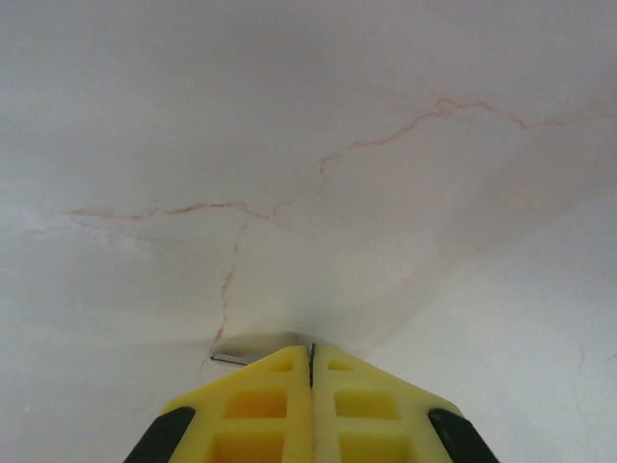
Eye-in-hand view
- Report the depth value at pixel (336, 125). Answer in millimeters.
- 80 mm
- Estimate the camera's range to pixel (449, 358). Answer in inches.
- 4.4 in
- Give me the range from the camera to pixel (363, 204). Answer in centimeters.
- 8.8 cm
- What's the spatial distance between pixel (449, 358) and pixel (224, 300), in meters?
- 0.068 m
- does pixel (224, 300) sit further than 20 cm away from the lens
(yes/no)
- no
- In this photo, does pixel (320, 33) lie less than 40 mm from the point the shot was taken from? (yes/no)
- no
